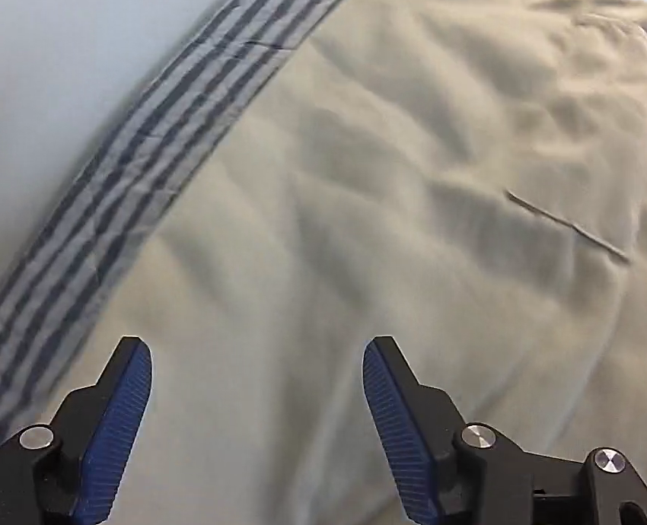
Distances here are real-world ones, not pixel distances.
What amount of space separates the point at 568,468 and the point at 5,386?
27.6 centimetres

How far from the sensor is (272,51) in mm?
294

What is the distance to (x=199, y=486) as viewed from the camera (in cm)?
17.4

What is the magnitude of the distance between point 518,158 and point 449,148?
3.5 centimetres

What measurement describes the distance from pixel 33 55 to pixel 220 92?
13.5 centimetres

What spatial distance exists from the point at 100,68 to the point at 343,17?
0.18m

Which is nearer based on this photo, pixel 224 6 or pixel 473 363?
pixel 473 363

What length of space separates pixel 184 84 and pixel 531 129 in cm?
22.8

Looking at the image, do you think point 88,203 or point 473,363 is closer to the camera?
point 473,363

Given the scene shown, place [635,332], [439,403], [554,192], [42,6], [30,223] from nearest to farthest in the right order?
[439,403] < [635,332] < [554,192] < [42,6] < [30,223]

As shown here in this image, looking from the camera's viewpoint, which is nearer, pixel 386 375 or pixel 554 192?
pixel 386 375

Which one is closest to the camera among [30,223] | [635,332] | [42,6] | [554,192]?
[635,332]

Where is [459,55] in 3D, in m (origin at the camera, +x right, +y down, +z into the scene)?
(0.084, -0.119, 0.250)

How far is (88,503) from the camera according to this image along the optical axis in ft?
0.21

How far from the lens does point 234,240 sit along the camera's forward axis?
22.5cm

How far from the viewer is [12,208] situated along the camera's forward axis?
28.2cm

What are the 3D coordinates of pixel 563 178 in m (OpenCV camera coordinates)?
(0.116, -0.037, 0.201)

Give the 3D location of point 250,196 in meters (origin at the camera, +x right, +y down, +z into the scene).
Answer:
(-0.037, -0.034, 0.235)

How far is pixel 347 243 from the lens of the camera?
0.690 feet

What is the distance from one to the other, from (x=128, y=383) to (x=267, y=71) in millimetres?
242

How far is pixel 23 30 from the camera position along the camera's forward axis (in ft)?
0.77

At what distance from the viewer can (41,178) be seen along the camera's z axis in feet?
0.97

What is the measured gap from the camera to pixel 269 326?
0.20 metres
